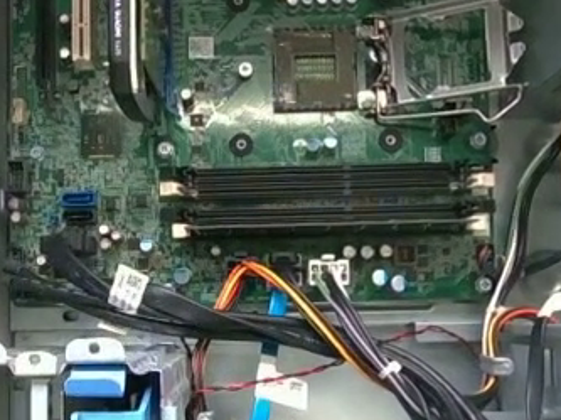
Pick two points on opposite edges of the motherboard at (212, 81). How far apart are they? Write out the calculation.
True size ≈ 24.3 cm
Edges: (12, 79), (505, 85)
Size in the image = √((505 - 12)² + (85 - 79)²) = 493 px
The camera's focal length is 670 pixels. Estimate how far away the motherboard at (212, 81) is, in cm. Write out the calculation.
Depth = focal length × true size / size in the image = 670 × 24.3 / 493 = 33.0 cm
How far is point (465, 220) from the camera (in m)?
0.31
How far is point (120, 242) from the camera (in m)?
0.34
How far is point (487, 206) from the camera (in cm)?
31.3
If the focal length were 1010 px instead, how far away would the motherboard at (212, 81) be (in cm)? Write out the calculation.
Depth = focal length × true size / size in the image = 1010 × 24.3 / 493 = 49.8 cm
